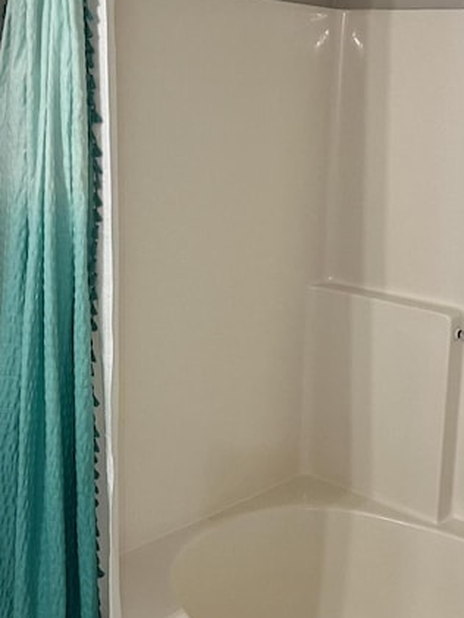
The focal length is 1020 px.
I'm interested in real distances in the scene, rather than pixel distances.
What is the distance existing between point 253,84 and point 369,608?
131cm

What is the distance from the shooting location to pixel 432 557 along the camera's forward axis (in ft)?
7.91

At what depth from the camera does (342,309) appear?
8.39ft

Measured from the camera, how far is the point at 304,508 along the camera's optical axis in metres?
2.54

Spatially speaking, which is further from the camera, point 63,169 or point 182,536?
point 182,536

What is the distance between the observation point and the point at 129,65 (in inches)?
81.6

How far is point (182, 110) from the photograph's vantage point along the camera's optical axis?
2189 millimetres

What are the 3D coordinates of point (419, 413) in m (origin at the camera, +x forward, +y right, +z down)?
(2.44, 0.46, 0.25)

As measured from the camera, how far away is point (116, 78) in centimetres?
200

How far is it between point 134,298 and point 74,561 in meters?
0.56

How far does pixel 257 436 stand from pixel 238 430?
82mm

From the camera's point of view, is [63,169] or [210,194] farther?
[210,194]

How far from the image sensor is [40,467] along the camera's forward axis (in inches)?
74.6

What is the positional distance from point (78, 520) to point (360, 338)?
3.02 feet

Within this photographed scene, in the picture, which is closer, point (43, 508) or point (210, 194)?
point (43, 508)

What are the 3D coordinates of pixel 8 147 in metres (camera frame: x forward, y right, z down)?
(1.87, -0.40, -0.29)

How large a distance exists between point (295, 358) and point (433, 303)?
1.35ft

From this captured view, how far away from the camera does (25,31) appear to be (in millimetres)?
1787

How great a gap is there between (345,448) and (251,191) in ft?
2.39

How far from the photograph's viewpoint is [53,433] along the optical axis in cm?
184

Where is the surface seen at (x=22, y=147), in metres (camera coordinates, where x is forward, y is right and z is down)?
(1.83, -0.36, -0.28)
